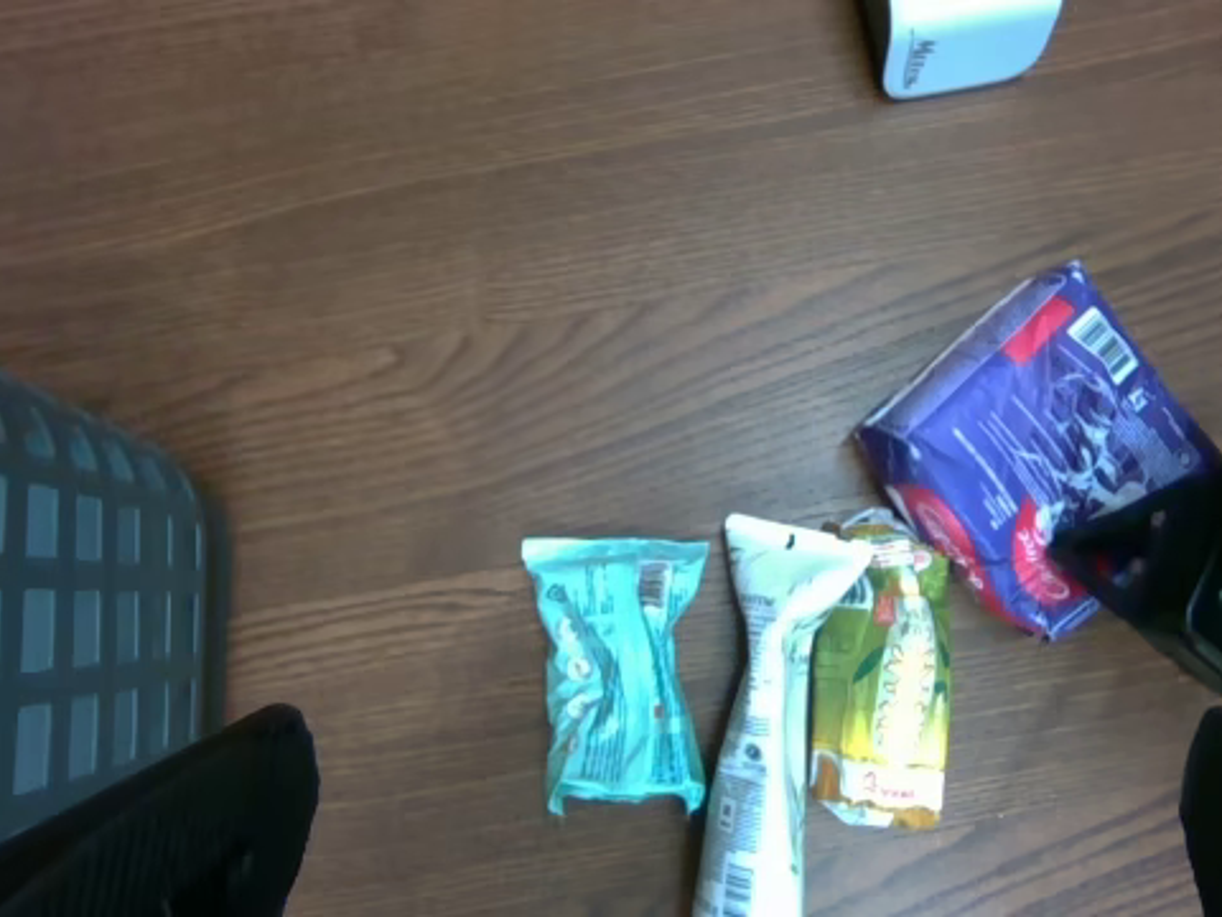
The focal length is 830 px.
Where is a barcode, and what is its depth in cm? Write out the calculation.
Position in the image: (1090, 329)
Opposite edges: (1079, 316), (1127, 372)
Size in the image = √((1127 − 1079)² + (372 − 316)²) = 74 px
Physical size ≈ 3.3 cm
Distance = focal length × physical size / size in the image = 830 × 3.3 / 74 = 37.0 cm
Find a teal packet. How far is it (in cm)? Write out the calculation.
Position in the image: (614, 584)
Opposite edges: (616, 541), (616, 801)
Size in the image = 801 − 541 = 260 px
Physical size ≈ 11.6 cm
Distance = focal length × physical size / size in the image = 830 × 11.6 / 260 = 37.0 cm
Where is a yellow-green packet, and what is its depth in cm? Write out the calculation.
Position in the image: (879, 709)
Opposite edges: (875, 826), (890, 513)
Size in the image = √((890 − 875)² + (826 − 513)²) = 313 px
Physical size ≈ 13.7 cm
Distance = focal length × physical size / size in the image = 830 × 13.7 / 313 = 36.3 cm
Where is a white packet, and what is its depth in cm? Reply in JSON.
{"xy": [795, 564], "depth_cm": 36.5}
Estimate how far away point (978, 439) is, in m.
0.364
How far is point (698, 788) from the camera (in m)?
0.364
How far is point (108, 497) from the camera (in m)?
0.303
